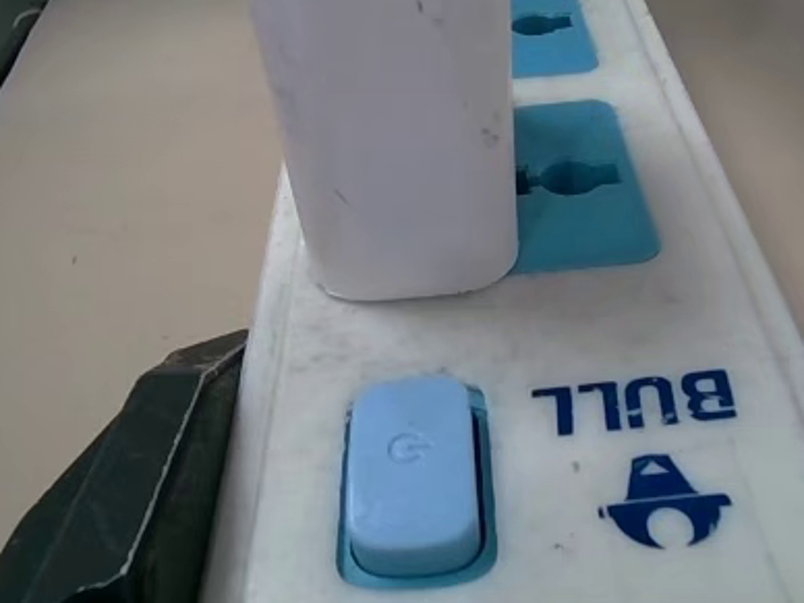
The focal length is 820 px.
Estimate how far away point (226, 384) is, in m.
0.080
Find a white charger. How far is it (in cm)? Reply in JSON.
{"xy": [388, 56], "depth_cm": 6.9}
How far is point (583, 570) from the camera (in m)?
0.064
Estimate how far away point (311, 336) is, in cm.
8.1
